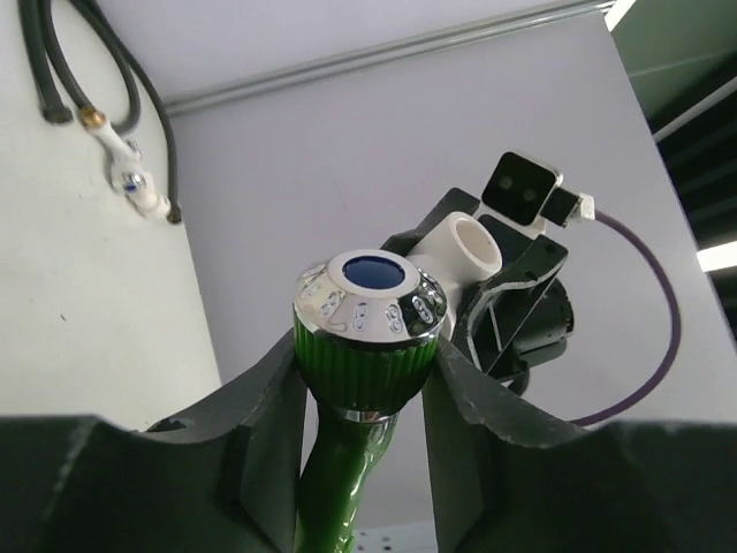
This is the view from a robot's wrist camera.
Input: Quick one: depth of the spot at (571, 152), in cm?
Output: approx. 87.2 centimetres
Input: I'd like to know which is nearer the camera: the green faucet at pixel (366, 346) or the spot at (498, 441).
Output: the spot at (498, 441)
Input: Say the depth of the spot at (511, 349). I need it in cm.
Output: approx. 34.5 centimetres
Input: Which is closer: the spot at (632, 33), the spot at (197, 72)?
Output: the spot at (197, 72)
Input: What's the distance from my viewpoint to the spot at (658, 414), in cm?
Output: approx. 81.5 centimetres
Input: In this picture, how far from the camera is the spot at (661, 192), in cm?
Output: approx. 86.6 centimetres
